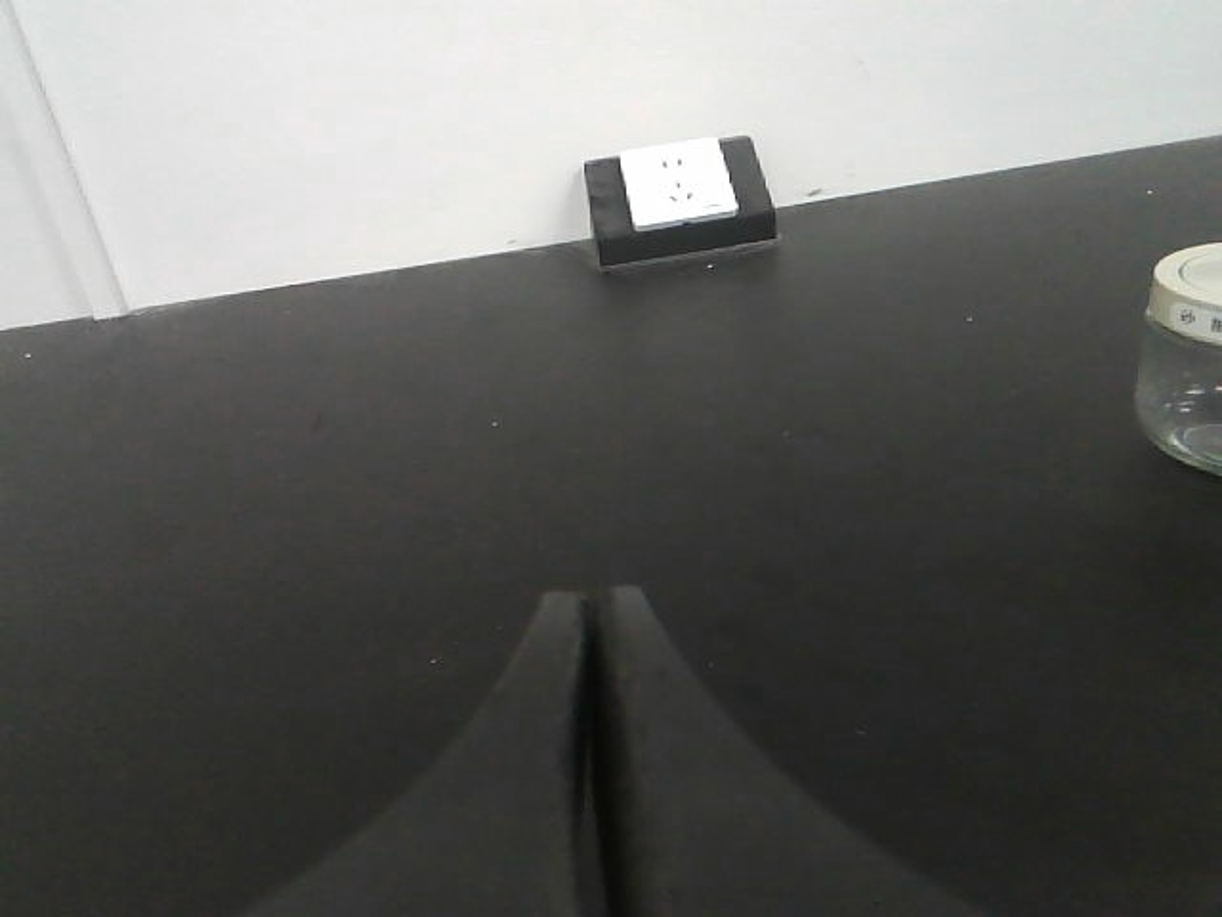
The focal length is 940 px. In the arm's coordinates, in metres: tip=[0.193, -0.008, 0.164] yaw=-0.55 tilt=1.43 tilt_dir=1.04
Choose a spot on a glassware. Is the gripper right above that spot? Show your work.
Glassware: pixel (1188, 363)
Going straight down, the gripper lands: below the picture
Gap right in the picture ~ 0.230 m
Gap up in the picture ~ 0.247 m
Picture right, in the arm's axes = (cos(yaw), sin(yaw)) = (cos(-0.55), sin(-0.55)) = (0.853, -0.523)
Picture up, in the arm's axes = (-sin(yaw), cos(yaw)) = (0.523, 0.853)
Move = gap right * picture right + gap up * picture up = 0.230 * (0.853, -0.523) + 0.247 * (0.523, 0.853) = (0.325, 0.090) m
New position = tip + move = (0.193, -0.008) + (0.325, 0.090) = (0.518, 0.082) m
Length of the move = sqrt(0.325**2 + 0.090**2) = 0.337 m
Lined up (within 0.02 m)? 0.337 >= 0.02, so no
